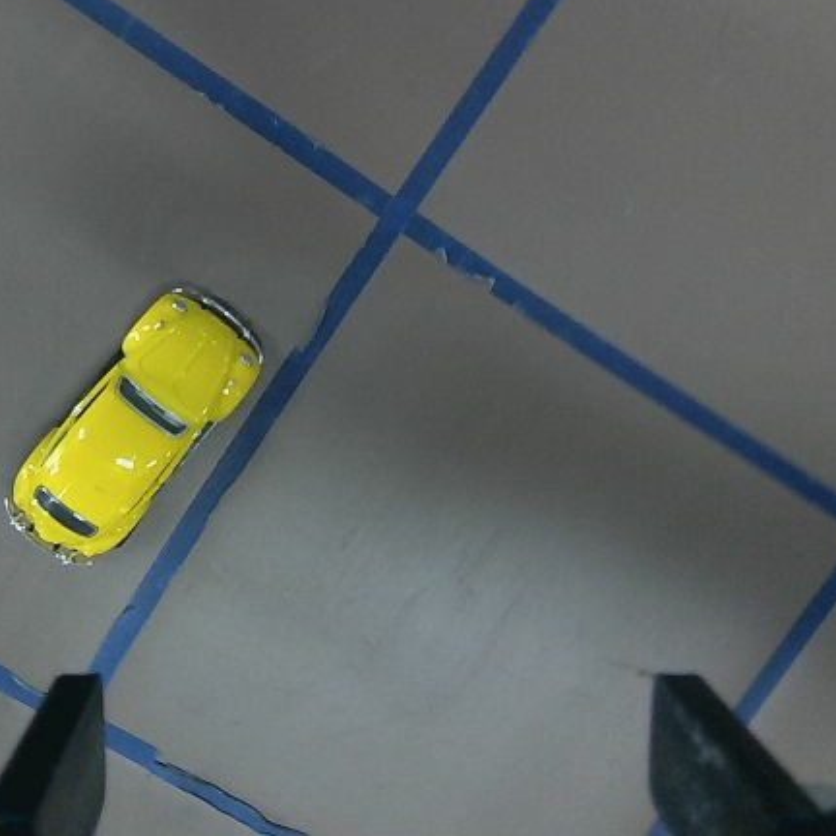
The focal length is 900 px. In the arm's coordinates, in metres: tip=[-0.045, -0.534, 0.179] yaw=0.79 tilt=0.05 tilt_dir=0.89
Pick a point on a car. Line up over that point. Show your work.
Car: at (186, 366)
Going straight down, the gripper lands at: (310, 466)
Offset right in the picture ≈ -0.044 m
Offset up in the picture ≈ 0.045 m
Picture right, in the arm's axes = (cos(yaw), sin(yaw)) = (cos(0.79), sin(0.79)) = (0.704, 0.710)
Picture up, in the arm's axes = (-sin(yaw), cos(yaw)) = (-0.710, 0.704)
Move = offset right × picture right + offset up × picture up = -0.044 × (0.704, 0.710) + 0.045 × (-0.710, 0.704) = (-0.063, 0.000) m
New position = tip + move = (-0.045, -0.534) + (-0.063, 0.000) = (-0.108, -0.534) m
Length of the move = √((-0.063)² + 0.000²) = 0.063 m
Lined up already (within 0.02 m)? 0.063 ≥ 0.02, so no
